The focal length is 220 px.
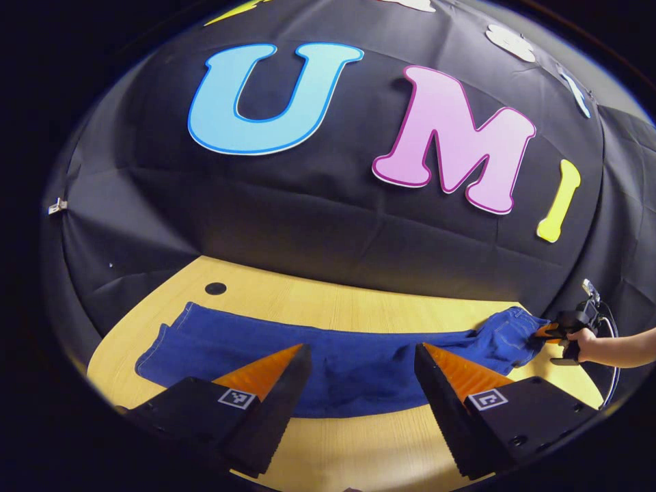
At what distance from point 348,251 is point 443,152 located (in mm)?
323

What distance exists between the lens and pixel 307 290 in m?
0.541

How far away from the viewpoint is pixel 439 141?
0.335 metres

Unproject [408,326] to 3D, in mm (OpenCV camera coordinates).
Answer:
(183, 216, 456)

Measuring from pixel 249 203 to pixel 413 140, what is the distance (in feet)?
1.180

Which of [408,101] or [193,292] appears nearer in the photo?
[408,101]

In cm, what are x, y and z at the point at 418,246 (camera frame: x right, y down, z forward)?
(20.6, 0.0, 46.8)

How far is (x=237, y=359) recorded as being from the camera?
1.002 ft

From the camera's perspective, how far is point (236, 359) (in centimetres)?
30.4

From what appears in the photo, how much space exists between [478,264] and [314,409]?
21.42 inches

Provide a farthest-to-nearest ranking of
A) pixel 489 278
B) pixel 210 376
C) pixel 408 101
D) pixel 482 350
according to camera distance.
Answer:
1. pixel 489 278
2. pixel 482 350
3. pixel 408 101
4. pixel 210 376

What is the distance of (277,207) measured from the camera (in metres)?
0.443

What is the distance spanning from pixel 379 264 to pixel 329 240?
138mm

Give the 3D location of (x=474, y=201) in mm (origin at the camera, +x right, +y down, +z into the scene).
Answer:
(310, -112, 385)

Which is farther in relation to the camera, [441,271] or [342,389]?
[441,271]

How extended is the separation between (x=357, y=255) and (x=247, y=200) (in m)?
0.284

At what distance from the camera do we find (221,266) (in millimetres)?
564

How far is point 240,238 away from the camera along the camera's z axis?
1.671 ft

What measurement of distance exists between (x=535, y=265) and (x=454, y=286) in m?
0.312

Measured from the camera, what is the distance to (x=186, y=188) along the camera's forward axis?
424mm

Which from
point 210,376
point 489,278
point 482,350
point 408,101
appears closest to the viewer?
point 210,376

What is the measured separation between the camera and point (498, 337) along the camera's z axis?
390 millimetres

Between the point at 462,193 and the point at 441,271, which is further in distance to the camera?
the point at 441,271
